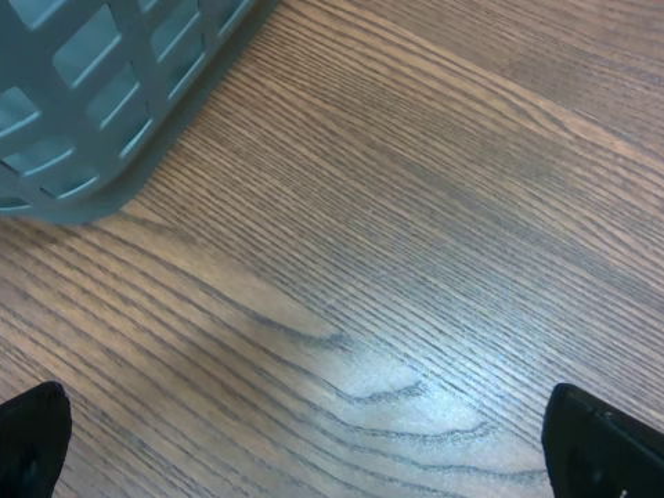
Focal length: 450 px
what is distance of the spot at pixel <616, 208> to the camera
0.223 m
Please give distance of the spot at pixel <614, 91> from the spot at pixel <656, 32>.
0.051 m
For this image, is the spot at pixel <580, 65> less than 0.4 m away from the camera? Reply YES or NO.
YES
Estimate the distance between the camera and the spot at pixel <656, 32>.
0.261 m
